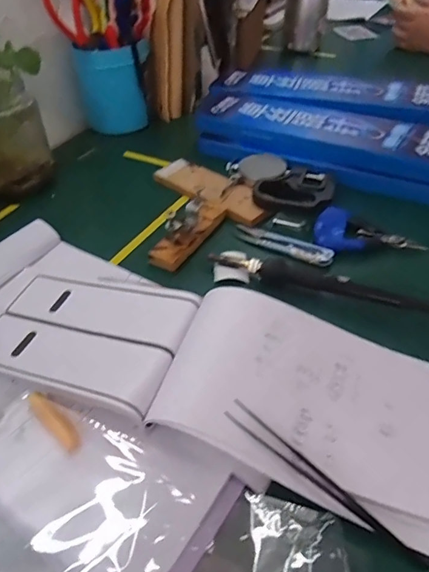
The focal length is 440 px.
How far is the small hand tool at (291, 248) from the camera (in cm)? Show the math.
Opposite edges: (237, 231), (333, 260)
Actual size parallel to the image plane ≈ 10.0 cm
Apparent size = sqrt((333 - 237)^2 + (260 - 231)^2) = 100 px
Distance from the camera = focal length * actual size / apparent size = 440 * 10.0 / 100 = 44.0 cm
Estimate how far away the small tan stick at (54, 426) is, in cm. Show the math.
Opposite edges: (30, 394), (79, 447)
Actual size parallel to the image plane ≈ 5.1 cm
Apparent size = sqrt((79 - 30)^2 + (447 - 394)^2) = 72 px
Distance from the camera = focal length * actual size / apparent size = 440 * 5.1 / 72 = 31.2 cm
